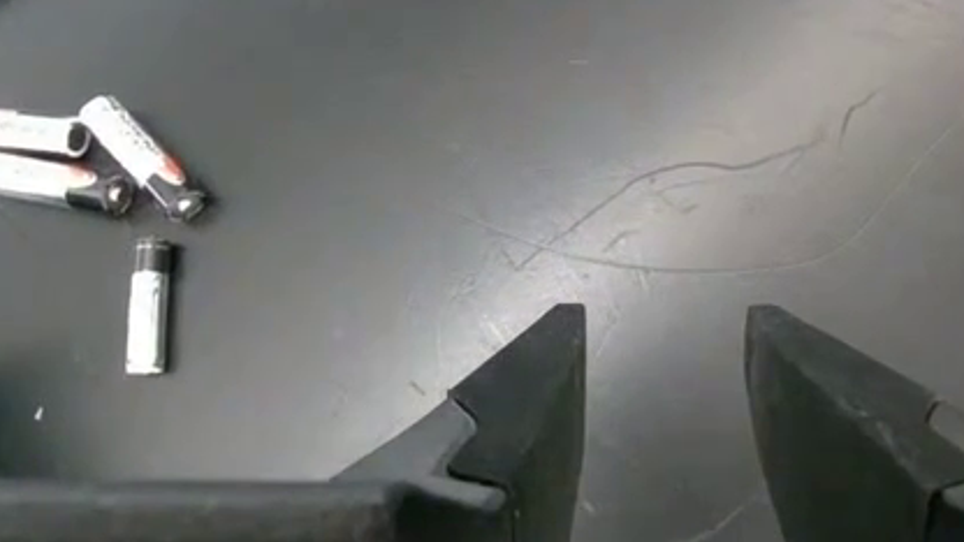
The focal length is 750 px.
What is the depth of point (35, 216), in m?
0.267
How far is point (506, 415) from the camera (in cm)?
7.0
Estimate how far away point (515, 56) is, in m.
0.282
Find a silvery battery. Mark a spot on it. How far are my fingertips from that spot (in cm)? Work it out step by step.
Where the fingertips would meet: pixel (666, 345), depth ~ 11.0 cm
Silvery battery: pixel (154, 251), depth ~ 25.8 cm
Forward = object depth - fingertip depth = 25.8 - 11.0 = 14.8 cm
Right of the fingertips ~ -16.3 cm
Down from the fingertips ~ -0.6 cm
Distance = sqrt(forward**2 + right**2 + down**2) = sqrt(14.8**2 + (-16.3)**2 + (-0.6)**2) = 22.0 cm
